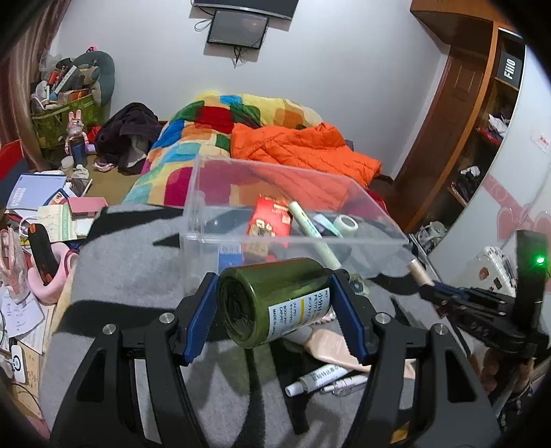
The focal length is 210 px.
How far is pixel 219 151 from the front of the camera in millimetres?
636

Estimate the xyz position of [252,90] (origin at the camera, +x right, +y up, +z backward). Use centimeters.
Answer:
(-18.5, 104.9, -144.4)

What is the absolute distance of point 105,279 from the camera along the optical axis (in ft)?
0.516

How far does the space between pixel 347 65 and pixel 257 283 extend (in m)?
1.977

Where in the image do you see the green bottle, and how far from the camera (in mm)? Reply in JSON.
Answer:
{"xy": [276, 303], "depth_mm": 86}

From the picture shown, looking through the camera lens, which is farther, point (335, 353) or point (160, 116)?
point (160, 116)

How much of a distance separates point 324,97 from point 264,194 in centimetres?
169.0

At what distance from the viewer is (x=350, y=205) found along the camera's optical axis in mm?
346

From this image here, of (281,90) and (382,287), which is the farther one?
(281,90)

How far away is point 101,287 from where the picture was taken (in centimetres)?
14.8

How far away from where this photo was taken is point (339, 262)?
0.218 meters

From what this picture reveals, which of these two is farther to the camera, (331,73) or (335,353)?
(331,73)

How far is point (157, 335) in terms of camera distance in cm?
6.1

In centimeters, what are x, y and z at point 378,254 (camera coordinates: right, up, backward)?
(12.3, -3.8, -23.0)

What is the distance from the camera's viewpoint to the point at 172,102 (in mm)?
1337

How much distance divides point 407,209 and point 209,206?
2.290m

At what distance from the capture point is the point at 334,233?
0.286 meters

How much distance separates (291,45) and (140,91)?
1.235m
